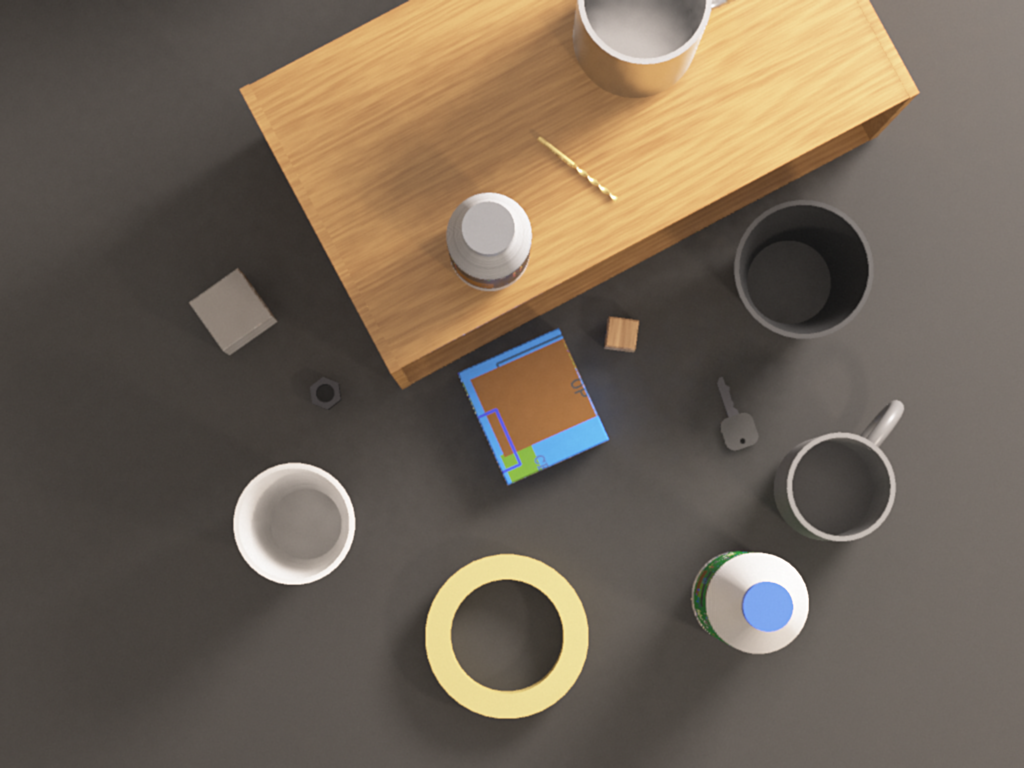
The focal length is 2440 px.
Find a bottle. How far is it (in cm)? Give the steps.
Location: (750, 601)
Edge pixels: (750, 552), (750, 652)
Size in the image = 652 - 552 = 100 px
Physical size ≈ 6.1 cm
Depth = focal length × physical size / size in the image = 2440 × 6.1 / 100 = 148.8 cm
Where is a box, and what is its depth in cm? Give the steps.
Location: (533, 406)
Edge pixels: (508, 351), (557, 462)
Size in the image = √((557 - 508)² + (462 - 351)²) = 121 px
Physical size ≈ 8.0 cm
Depth = focal length × physical size / size in the image = 2440 × 8.0 / 121 = 161.3 cm
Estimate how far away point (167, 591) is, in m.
1.639
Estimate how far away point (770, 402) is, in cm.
164.8
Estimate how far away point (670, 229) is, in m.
1.648
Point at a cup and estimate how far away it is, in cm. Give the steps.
Location: (294, 523)
Edge pixels: (294, 464), (294, 583)
Size in the image = 583 - 464 = 119 px
Physical size ≈ 7.6 cm
Depth = focal length × physical size / size in the image = 2440 × 7.6 / 119 = 155.8 cm
